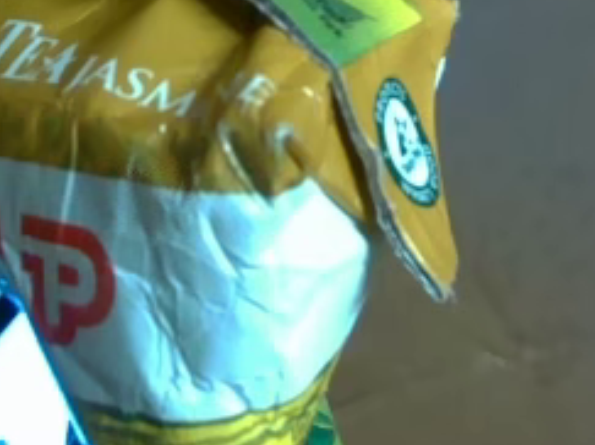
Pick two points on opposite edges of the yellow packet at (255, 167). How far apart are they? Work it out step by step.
Actual size ≈ 4.9 cm
Endpoints: (29, 313), (446, 44)
Size in the image = √((446 - 29)² + (313 - 44)²) = 496 px
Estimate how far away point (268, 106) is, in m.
0.062
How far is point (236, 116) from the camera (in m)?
0.061
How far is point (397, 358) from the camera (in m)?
0.272
